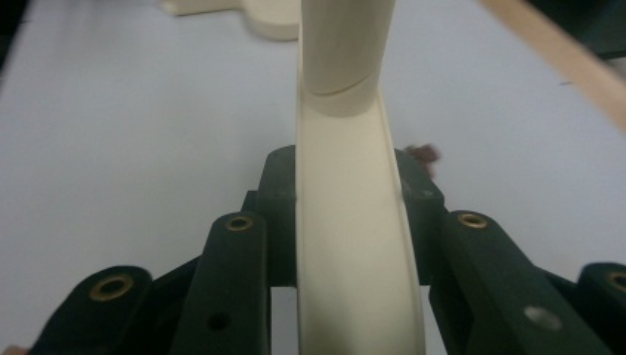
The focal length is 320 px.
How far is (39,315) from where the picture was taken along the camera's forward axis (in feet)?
0.54

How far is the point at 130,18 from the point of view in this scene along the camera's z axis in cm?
32.4

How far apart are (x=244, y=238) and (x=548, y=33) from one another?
0.49m

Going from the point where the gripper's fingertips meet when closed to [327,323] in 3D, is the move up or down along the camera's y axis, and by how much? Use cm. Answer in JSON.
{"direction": "down", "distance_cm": 2.3}

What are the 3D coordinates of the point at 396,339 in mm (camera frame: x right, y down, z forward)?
(17, 32, 63)

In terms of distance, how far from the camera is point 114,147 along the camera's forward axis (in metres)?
0.23

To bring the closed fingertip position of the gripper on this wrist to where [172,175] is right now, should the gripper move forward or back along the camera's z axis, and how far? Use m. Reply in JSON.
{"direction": "forward", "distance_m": 0.108}

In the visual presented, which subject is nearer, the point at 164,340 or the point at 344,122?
the point at 164,340

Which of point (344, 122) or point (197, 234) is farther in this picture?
point (197, 234)

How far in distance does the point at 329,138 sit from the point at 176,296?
2.12 inches

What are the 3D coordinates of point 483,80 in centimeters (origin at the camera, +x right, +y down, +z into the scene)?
(16.3, -9.2, 30.5)

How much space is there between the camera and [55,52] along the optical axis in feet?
0.94

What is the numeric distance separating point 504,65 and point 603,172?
134 mm

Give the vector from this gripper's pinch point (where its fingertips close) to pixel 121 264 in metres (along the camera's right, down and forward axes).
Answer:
(-0.118, 0.043, 0.071)

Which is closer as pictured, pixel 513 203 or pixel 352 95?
pixel 352 95

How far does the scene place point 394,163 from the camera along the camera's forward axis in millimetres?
86

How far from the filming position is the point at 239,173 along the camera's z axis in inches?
8.84

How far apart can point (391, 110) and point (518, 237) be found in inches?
5.25

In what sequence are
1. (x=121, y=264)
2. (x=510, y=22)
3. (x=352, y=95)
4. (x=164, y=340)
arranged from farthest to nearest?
(x=510, y=22)
(x=121, y=264)
(x=352, y=95)
(x=164, y=340)

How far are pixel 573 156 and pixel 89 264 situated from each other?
1.157 ft

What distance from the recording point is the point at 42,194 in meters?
0.20

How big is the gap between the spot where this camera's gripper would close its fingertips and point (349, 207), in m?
0.03

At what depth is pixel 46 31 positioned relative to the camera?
0.997 feet

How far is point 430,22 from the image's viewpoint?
1.173ft

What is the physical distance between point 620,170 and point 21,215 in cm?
42.6

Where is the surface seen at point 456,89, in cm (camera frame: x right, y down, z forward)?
(13.3, -8.1, 29.4)

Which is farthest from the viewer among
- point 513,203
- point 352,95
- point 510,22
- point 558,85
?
point 510,22
